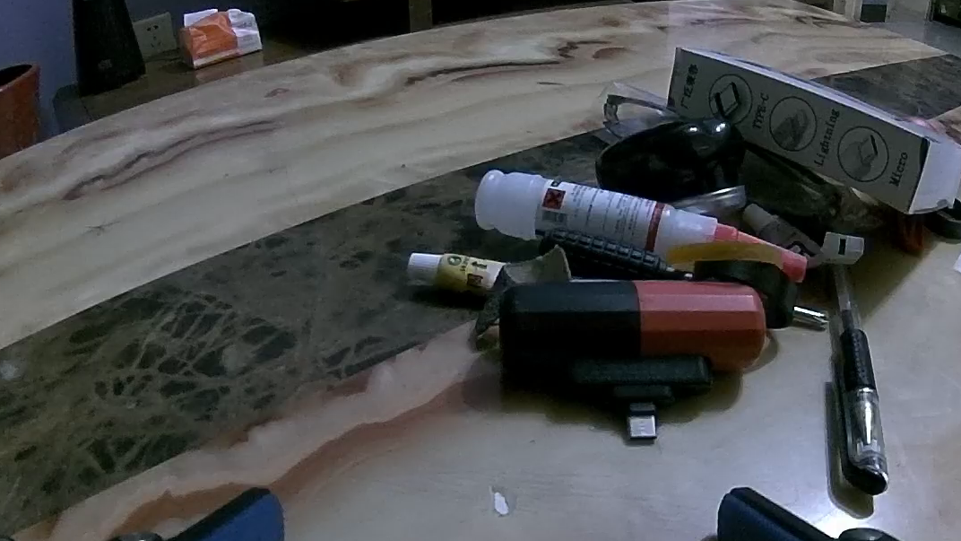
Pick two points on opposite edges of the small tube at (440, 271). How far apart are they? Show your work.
Real size ≈ 3.2 cm
Endpoints: (407, 265), (496, 281)
Apparent size = √((496 − 407)² + (281 − 265)²) = 90 px
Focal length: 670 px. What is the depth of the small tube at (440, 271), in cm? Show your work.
Distance = focal length × real size ÷ apparent size = 670 × 3.2 ÷ 90 = 23.8 cm
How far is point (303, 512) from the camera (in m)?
0.159
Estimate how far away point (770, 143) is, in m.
0.257
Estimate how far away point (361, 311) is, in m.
0.226
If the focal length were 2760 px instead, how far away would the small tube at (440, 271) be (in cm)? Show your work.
Distance = focal length × real size ÷ apparent size = 2760 × 3.2 ÷ 90 = 98.1 cm
